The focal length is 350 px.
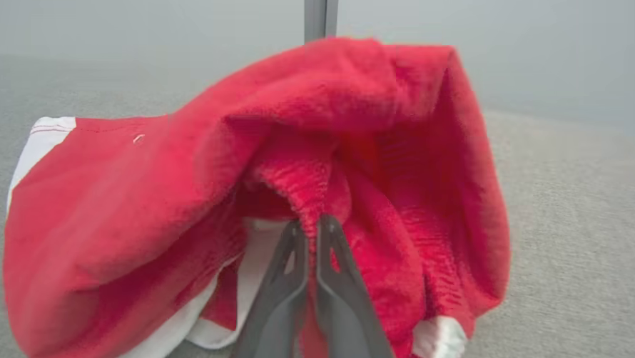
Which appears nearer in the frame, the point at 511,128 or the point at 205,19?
the point at 511,128

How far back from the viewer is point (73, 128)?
0.251 metres

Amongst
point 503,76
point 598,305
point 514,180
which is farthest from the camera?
point 503,76

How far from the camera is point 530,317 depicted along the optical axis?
0.167 metres

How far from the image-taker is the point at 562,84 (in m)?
0.581

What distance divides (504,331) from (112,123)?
11.14 inches

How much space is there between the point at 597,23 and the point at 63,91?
68.8cm

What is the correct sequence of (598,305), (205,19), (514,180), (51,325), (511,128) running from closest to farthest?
(51,325), (598,305), (514,180), (511,128), (205,19)

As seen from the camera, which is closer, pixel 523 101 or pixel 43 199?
pixel 43 199

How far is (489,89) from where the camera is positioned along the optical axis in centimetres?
61.5

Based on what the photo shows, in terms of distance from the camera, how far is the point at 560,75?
57.2 cm

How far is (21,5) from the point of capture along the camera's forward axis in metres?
0.728

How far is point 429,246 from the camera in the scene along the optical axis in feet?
0.402

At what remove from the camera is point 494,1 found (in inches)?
20.90

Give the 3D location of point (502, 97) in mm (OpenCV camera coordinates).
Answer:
(317, -139, 618)

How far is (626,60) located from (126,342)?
2.344 feet

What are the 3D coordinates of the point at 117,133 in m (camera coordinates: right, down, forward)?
(-0.143, -0.033, 0.247)

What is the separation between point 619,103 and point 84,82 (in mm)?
760

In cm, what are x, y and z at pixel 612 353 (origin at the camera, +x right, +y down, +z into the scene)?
(13.4, 7.9, 15.6)

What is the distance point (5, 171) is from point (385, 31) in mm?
546

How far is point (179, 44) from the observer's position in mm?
711

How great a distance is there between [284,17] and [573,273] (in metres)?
0.593

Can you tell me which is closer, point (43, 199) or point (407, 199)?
point (407, 199)
